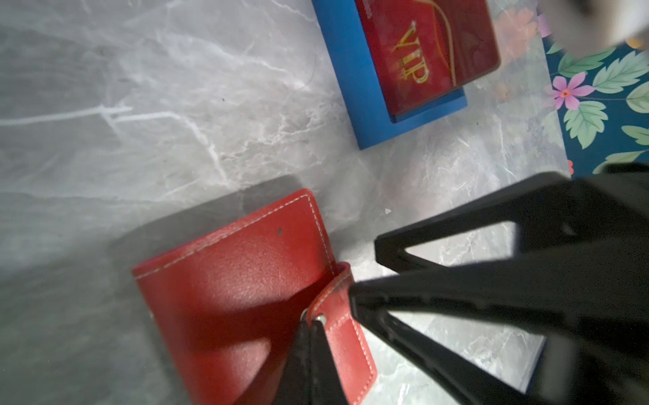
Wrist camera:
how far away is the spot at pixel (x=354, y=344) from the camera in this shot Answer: 11.0 centimetres
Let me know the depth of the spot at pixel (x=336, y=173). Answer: 13.3 centimetres
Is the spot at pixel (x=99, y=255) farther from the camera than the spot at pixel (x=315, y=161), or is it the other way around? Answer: the spot at pixel (x=315, y=161)
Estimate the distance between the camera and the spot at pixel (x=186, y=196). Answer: 9.3 centimetres
